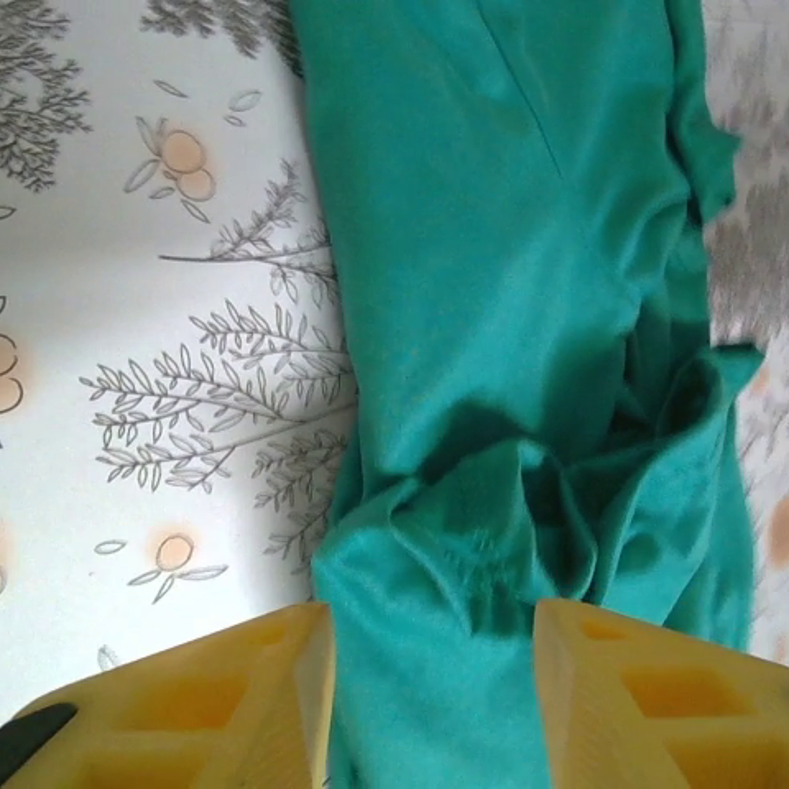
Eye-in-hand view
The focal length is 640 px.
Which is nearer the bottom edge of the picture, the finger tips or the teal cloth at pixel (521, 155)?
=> the finger tips
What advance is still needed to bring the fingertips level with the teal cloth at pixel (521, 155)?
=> about 4.9 inches
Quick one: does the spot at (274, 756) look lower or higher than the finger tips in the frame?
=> lower
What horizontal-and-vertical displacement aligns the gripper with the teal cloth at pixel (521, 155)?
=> right: 1.0 inches, then up: 2.1 inches
